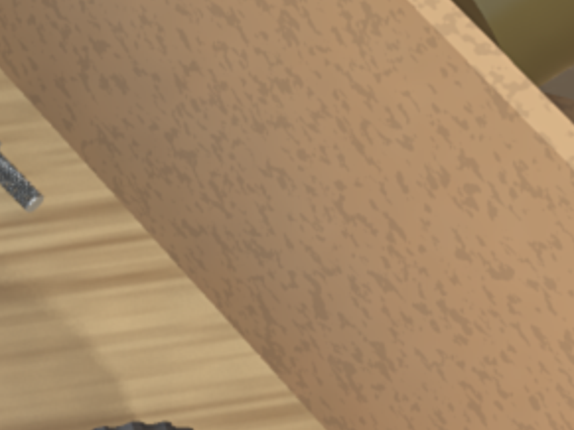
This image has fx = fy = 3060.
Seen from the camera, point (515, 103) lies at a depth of 59.3 cm.
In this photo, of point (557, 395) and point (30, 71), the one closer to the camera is point (557, 395).
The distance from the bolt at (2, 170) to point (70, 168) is 1.9 cm.
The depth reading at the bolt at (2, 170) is 76.0 cm.
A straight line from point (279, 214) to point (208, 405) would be 6.6 cm long.
